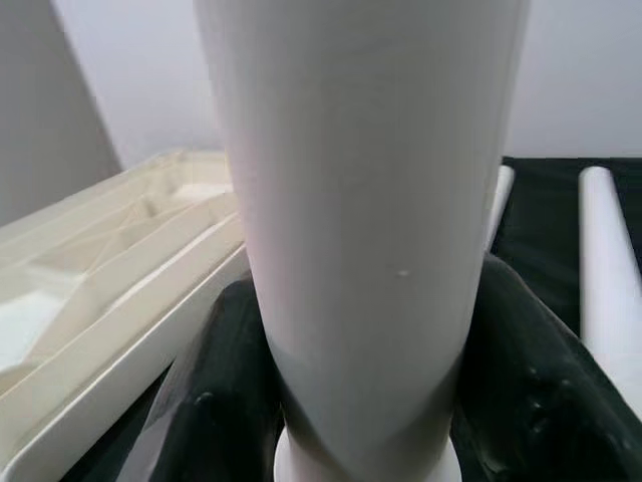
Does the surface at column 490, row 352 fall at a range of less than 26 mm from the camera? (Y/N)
N

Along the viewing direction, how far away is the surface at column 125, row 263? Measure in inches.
Around 15.2 in

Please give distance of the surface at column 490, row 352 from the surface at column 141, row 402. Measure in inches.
Around 10.2 in

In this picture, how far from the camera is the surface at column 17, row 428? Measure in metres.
Around 0.221 m

